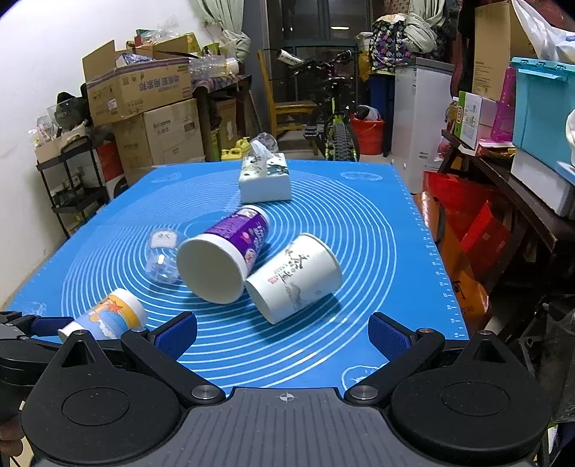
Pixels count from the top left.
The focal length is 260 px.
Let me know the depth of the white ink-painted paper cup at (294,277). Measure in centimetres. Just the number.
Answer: 23.9
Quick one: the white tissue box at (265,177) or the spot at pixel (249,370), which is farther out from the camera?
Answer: white tissue box at (265,177)
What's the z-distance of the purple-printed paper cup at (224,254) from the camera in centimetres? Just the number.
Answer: 24.8
